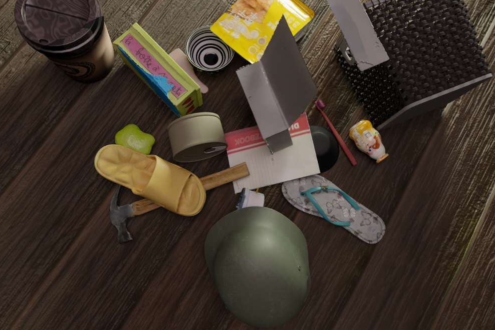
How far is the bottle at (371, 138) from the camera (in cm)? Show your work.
Edges: (355, 123), (383, 159)
Physical span parallel to the image plane: about 11.1 cm
Apparent span = sqrt((383 - 355)^2 + (159 - 123)^2) = 46 px
Focal length: about 460 px
Distance = focal length * physical span / apparent span = 460 * 11.1 / 46 = 111.0 cm
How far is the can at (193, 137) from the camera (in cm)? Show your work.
Edges: (170, 144), (223, 129)
Physical span parallel to the image plane: about 12.6 cm
Apparent span = sqrt((223 - 170)^2 + (144 - 129)^2) = 55 px
Distance = focal length * physical span / apparent span = 460 * 12.6 / 55 = 105.4 cm
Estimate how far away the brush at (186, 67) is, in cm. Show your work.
Edges: (173, 50), (208, 91)
Physical span parallel to the image plane: about 13.5 cm
Apparent span = sqrt((208 - 173)^2 + (91 - 50)^2) = 54 px
Distance = focal length * physical span / apparent span = 460 * 13.5 / 54 = 115.0 cm
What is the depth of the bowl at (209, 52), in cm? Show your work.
Edges: (190, 33), (224, 69)
Physical span parallel to the image plane: about 12.2 cm
Apparent span = sqrt((224 - 190)^2 + (69 - 33)^2) = 50 px
Distance = focal length * physical span / apparent span = 460 * 12.2 / 50 = 112.2 cm
